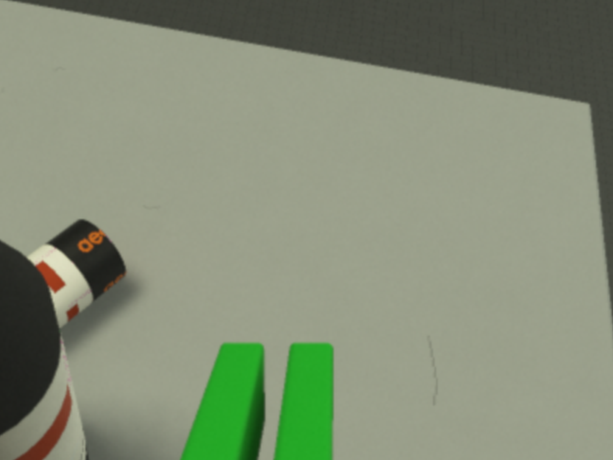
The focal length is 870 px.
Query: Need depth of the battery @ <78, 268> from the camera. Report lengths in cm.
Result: Maybe 29.6 centimetres.
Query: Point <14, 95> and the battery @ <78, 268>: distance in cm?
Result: They're about 10.9 centimetres apart.
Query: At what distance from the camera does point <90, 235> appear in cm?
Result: Maybe 30.2 centimetres.
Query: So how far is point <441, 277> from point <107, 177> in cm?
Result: Close to 13.8 centimetres.
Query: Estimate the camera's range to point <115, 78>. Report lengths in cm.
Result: It's about 38.0 centimetres away.
